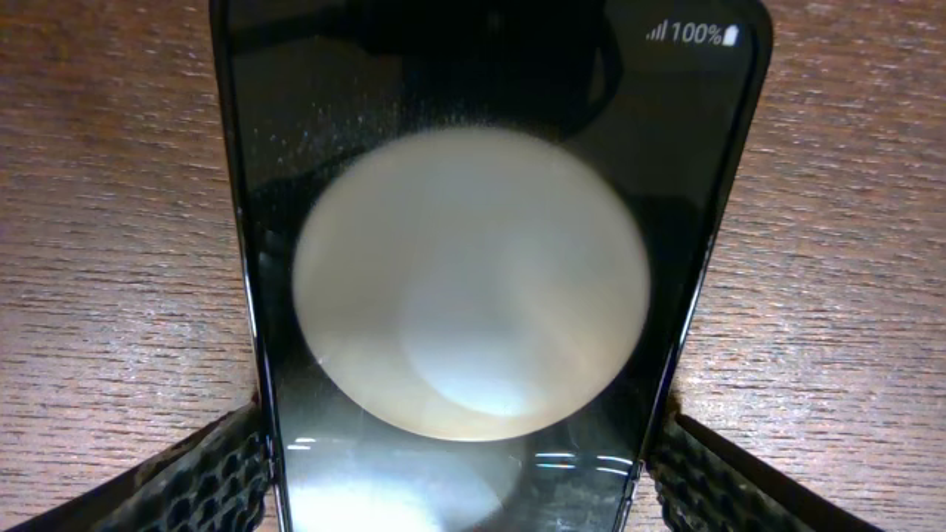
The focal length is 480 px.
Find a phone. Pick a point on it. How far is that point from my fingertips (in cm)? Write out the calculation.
Where the fingertips would meet: at (468, 437), depth ≈ 9.5 cm
Phone: at (618, 80), depth ≈ 6.4 cm
Ahead = object depth − fingertip depth = 6.4 − 9.5 = -3.1 cm
Right of the fingertips ≈ 2.0 cm
Down from the fingertips ≈ -5.9 cm
Straight-line distance = √(ahead² + right² + down²) = √((-3.1)² + 2.0² + (-5.9)²) = 7.0 cm
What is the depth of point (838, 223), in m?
0.080
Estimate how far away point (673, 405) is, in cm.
9.4
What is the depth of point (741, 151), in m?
0.074
